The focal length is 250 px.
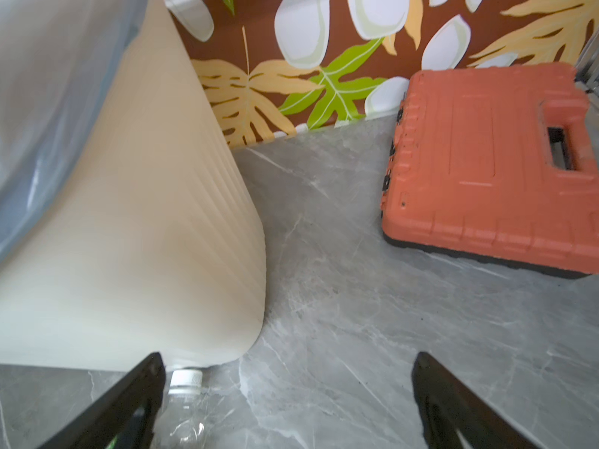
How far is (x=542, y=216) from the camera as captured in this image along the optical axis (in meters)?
0.246

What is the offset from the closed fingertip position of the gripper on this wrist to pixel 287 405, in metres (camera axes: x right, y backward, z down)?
(-0.008, -0.159, 0.120)

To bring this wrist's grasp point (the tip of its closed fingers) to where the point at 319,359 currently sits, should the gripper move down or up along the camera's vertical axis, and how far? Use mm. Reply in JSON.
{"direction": "down", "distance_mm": 83}

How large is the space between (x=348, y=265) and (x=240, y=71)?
1.096 feet

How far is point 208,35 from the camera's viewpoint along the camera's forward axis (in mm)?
367

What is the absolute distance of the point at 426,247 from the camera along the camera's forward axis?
0.295 metres

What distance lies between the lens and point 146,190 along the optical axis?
0.385ft

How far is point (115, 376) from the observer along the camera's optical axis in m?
0.300

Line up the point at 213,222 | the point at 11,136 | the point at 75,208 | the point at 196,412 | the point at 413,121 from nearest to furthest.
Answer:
the point at 11,136 → the point at 75,208 → the point at 213,222 → the point at 196,412 → the point at 413,121

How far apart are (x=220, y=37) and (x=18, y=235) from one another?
15.72 inches

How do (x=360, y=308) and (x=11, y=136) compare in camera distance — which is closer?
(x=11, y=136)

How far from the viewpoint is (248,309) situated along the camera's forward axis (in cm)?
25.3

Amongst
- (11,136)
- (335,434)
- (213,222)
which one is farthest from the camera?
(335,434)

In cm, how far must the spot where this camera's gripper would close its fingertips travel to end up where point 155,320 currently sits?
10.2

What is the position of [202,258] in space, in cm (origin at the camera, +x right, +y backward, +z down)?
(-6.8, -17.1, 2.2)

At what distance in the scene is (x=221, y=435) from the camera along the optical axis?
250mm

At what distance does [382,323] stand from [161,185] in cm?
24.9

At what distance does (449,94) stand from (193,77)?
334mm

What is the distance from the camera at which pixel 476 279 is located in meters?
0.282

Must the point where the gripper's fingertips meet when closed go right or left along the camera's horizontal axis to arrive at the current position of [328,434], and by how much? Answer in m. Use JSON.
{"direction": "right", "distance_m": 0.032}

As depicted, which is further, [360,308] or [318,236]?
[318,236]

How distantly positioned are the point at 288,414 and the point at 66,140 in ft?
0.895

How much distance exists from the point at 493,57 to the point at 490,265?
329mm

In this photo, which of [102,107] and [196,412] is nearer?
[102,107]

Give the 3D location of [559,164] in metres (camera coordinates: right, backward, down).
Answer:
(0.311, -0.322, -0.067)

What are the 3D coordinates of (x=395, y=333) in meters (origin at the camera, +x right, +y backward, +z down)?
(0.099, -0.269, 0.106)

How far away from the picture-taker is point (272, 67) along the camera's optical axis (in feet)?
1.330
